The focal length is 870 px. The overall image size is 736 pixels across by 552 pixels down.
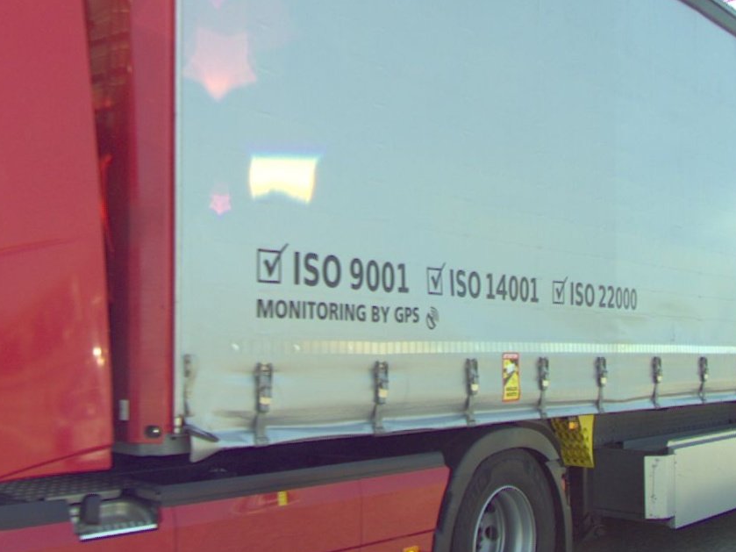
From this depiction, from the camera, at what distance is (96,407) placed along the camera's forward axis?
2.72 meters

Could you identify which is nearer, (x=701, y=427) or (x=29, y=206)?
(x=29, y=206)

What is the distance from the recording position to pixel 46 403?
8.43 feet

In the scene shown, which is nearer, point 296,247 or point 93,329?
point 93,329

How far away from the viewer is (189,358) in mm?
3063

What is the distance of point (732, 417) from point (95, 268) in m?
7.10

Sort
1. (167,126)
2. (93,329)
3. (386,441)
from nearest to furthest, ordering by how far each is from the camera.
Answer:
(93,329) → (167,126) → (386,441)

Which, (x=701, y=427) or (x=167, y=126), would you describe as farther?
(x=701, y=427)

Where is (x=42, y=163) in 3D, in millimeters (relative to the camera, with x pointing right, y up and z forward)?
(-1018, 345, 2636)

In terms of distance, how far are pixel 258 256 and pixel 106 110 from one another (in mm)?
837

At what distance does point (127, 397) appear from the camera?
286cm

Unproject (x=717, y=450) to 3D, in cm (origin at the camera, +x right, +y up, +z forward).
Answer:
(250, -124, 682)

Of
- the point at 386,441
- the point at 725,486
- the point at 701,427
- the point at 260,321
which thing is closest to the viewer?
the point at 260,321

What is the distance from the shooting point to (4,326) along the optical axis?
2.49m

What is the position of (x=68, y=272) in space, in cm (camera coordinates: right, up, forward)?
(-96, 1, 270)

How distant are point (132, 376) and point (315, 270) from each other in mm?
921

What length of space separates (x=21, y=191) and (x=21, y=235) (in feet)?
0.43

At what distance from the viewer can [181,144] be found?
3.69 metres

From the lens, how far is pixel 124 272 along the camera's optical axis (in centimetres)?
287

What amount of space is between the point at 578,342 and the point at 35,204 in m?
3.40

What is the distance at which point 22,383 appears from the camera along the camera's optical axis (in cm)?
250

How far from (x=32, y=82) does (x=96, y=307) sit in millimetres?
713

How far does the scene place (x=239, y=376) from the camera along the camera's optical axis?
11.0 feet
